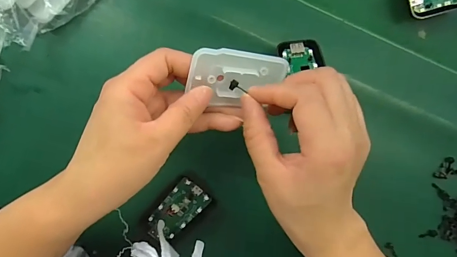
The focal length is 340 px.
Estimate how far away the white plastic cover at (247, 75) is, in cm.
23.8
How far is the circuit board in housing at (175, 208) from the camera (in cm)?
30.8
